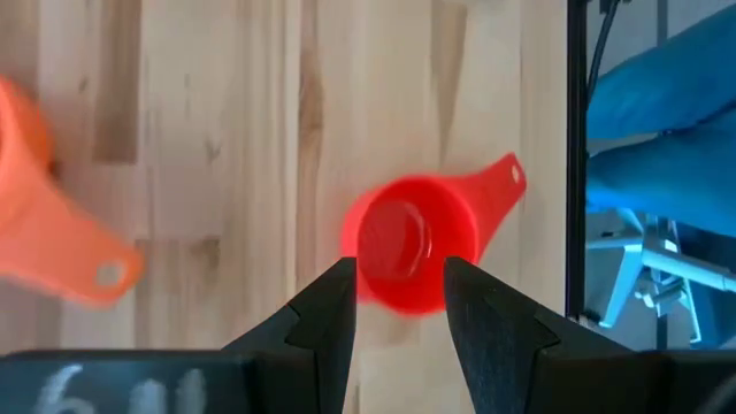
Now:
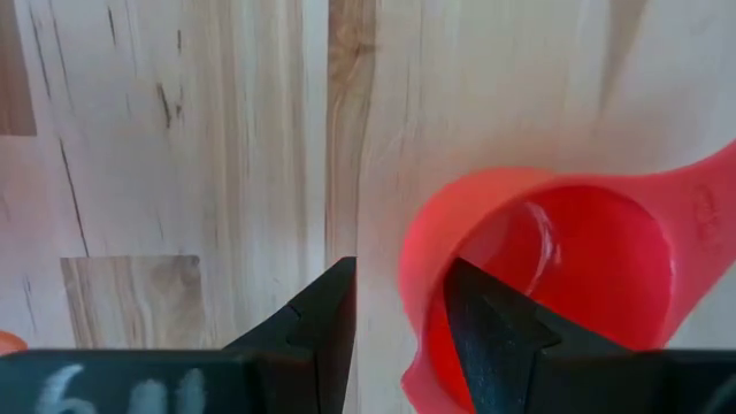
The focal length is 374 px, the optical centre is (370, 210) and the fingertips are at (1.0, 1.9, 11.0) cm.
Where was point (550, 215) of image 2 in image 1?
[421, 215]
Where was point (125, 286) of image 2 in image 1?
[172, 259]
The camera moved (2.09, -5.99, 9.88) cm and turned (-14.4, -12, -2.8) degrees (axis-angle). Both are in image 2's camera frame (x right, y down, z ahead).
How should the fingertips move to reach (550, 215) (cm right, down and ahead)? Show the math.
Same point in image 1: (421, 215)
Lens distortion: small
With the camera's turn undone = (421, 215) rotated by (14.4, 12, 2.8) degrees = (510, 121)
Disparity in y = 121 − 215 = -94 px
Pixels from centre = 121 − 210 = -89 px
Depth = (focal length × move down − pixels from centre × move ahead) ÷ disparity = (374 × (-5.99) − (-89) × 9.88) ÷ (-94) = (-2240.26 − (-879.32)) ÷ (-94) = -1360.94 ÷ (-94) = 14.5 cm
Right of the camera = (x − centre x) × depth ÷ focal length = (550 − 370) × 14.5 ÷ 374 = 7.0 cm
Down from the camera = (y − centre y) × depth ÷ focal length = (215 − 210) × 14.5 ÷ 374 = 0.2 cm
Offset = (right, down, depth) − fingertips = (7.0, 0.2, 14.5) − (1.0, 1.9, 11.0) = (6.0, -1.7, 3.5) cm
Between the fingers? no
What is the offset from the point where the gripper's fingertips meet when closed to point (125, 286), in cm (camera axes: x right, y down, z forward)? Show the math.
Same point in image 1: (172, 259)
Lens distortion: small
With the camera's turn undone = (172, 259) rotated by (14.4, 12, 2.8) degrees = (264, 157)
Disparity in x = 264 − 125 = 139 px
Pixels from centre = 264 − 370 = -106 px
Depth = (focal length × move right − pixels from centre × move ahead) ÷ disparity = (374 × 2.09 − (-106) × 9.88) ÷ 139 = (781.66 − (-1047.28)) ÷ 139 = 1828.94 ÷ 139 = 13.2 cm
Right of the camera = (x − centre x) × depth ÷ focal length = (125 − 370) × 13.2 ÷ 374 = -8.6 cm
Down from the camera = (y − centre y) × depth ÷ focal length = (286 − 210) × 13.2 ÷ 374 = 2.7 cm
Offset = (right, down, depth) − fingertips = (-8.6, 2.7, 13.2) − (1.0, 1.9, 11.0) = (-9.6, 0.8, 2.2) cm
Between the fingers? no
